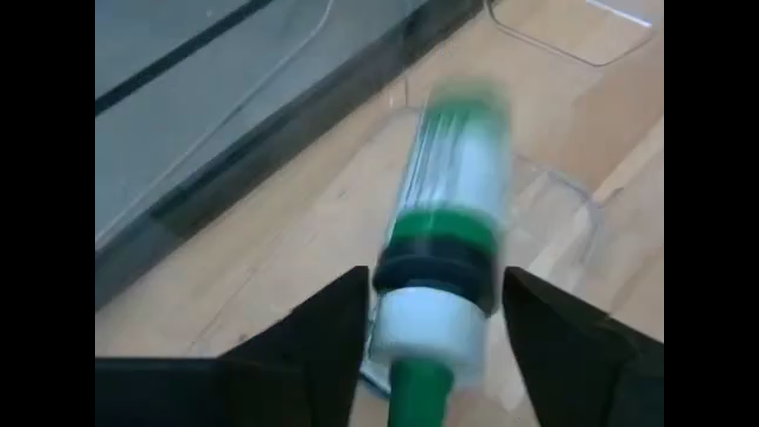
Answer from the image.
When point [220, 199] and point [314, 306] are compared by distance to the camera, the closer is point [314, 306].
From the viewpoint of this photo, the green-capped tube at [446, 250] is 9.4 centimetres away.
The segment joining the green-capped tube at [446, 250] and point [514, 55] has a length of 22.6 centimetres.
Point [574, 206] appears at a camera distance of 21.6 centimetres.
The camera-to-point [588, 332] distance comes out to 6.5 centimetres.
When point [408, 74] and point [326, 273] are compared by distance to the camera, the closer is point [326, 273].
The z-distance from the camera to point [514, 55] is 26.7 centimetres.
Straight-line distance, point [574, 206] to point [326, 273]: 14.6 centimetres.
